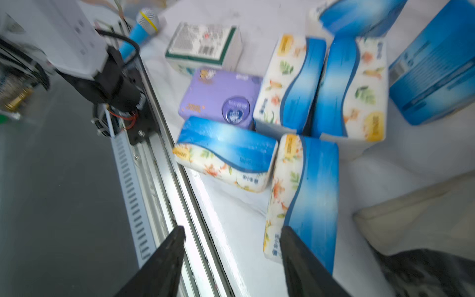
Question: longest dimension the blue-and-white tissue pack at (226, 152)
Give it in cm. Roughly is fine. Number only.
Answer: 14

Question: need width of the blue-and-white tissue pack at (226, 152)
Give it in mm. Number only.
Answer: 69

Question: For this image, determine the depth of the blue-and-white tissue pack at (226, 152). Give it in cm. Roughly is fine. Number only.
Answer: 22

